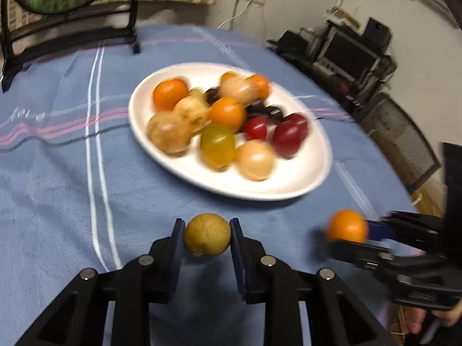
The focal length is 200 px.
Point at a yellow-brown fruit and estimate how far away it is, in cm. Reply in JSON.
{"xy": [207, 238], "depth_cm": 10.5}
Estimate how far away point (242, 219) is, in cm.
17.0
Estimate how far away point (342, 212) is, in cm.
13.2
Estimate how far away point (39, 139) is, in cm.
16.2
